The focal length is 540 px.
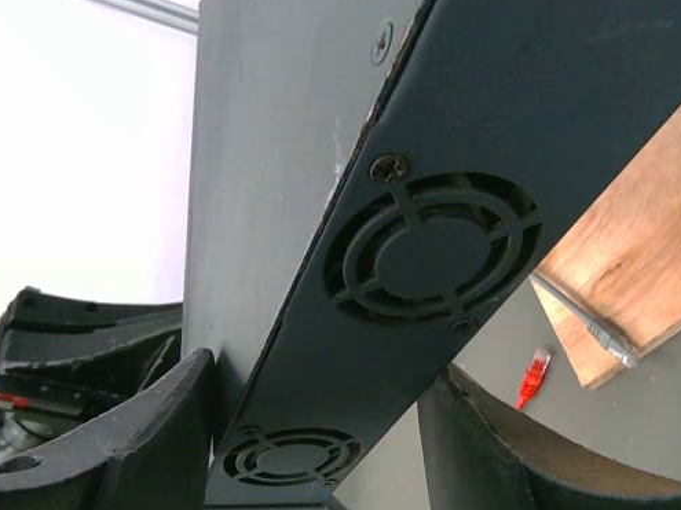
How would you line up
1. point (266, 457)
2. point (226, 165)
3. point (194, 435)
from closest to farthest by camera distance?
1. point (194, 435)
2. point (266, 457)
3. point (226, 165)

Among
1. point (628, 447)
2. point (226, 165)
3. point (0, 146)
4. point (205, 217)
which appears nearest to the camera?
point (226, 165)

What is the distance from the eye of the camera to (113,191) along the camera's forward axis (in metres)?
0.891

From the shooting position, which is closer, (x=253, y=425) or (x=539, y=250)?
(x=539, y=250)

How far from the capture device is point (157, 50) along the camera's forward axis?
91.3cm

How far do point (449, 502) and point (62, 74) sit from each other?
0.942 meters

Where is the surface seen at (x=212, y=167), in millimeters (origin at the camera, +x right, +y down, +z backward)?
(-50, -34, -212)

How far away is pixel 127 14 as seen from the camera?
0.892 m

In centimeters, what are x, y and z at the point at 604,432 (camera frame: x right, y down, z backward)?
(18.9, 12.7, -37.8)

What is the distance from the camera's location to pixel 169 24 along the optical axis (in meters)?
0.913

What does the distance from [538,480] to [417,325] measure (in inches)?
1.67

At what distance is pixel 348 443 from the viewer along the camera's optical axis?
13.9cm

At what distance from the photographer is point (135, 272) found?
907mm

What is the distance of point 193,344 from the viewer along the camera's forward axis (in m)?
0.193

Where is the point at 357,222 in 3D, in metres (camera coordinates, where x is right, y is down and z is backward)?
(0.002, -0.005, -0.081)

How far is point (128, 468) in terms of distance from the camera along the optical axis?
7.3 centimetres

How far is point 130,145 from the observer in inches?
35.45

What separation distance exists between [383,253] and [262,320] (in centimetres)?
3.3

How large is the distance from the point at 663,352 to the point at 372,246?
13.54 inches

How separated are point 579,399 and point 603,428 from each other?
2.8 cm

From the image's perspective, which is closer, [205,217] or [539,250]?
[539,250]

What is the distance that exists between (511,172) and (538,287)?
0.397 m

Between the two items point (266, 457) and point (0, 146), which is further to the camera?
point (0, 146)
